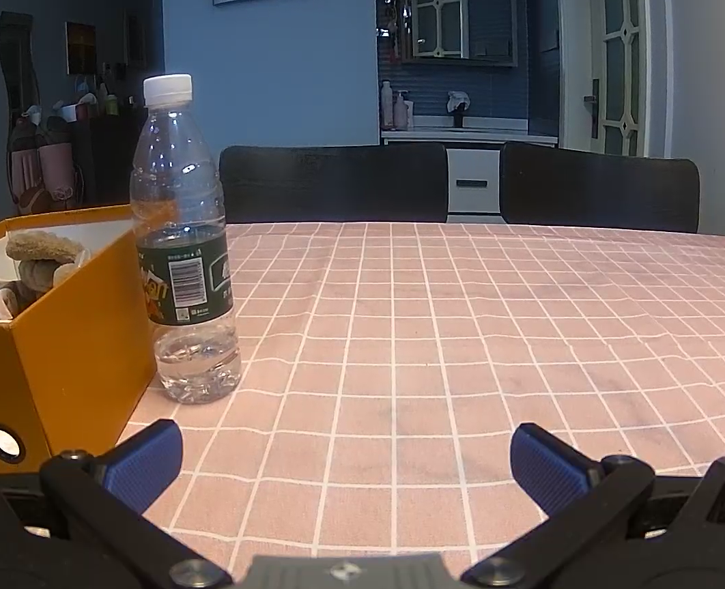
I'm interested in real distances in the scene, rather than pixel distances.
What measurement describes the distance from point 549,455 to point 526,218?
0.858 meters

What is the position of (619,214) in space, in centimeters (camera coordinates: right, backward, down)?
(47.5, -85.6, -14.9)

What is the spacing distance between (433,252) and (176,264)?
0.435 meters

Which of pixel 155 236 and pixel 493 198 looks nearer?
pixel 155 236

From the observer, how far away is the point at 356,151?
35.21 inches

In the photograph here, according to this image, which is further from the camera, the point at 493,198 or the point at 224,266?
the point at 493,198

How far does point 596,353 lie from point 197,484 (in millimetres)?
332

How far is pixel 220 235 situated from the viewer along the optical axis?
32.8 centimetres

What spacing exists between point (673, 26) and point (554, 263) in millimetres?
1003

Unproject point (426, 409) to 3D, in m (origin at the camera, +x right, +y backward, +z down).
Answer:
(0.044, -0.343, 0.079)

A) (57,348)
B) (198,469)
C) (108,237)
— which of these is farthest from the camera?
(108,237)

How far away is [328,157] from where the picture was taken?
0.890 m

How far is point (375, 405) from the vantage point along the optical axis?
0.351 meters

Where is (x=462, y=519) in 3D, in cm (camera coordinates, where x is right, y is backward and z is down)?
(5.2, -24.5, 11.7)

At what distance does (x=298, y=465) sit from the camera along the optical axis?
29.1 centimetres

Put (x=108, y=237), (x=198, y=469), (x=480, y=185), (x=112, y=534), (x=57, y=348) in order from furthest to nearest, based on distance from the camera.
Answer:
(x=480, y=185), (x=108, y=237), (x=198, y=469), (x=57, y=348), (x=112, y=534)

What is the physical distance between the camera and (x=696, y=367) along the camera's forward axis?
37.5 cm

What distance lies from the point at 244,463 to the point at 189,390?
8.2 cm

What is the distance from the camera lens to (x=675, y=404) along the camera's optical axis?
32.8cm

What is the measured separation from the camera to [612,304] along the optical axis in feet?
1.673

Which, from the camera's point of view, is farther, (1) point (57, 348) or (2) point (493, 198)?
(2) point (493, 198)

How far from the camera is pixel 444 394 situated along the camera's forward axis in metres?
0.362

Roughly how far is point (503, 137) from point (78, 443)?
215.2cm
